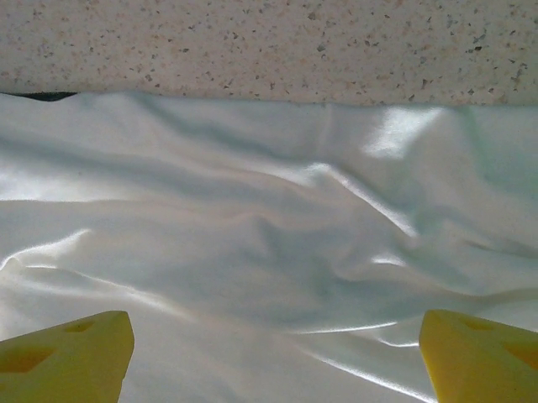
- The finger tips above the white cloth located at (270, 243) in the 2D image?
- No
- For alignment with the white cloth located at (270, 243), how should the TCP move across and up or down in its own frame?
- Left by 0.002 meters, then down by 0.031 meters
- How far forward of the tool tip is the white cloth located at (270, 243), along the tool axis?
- 0.090 meters
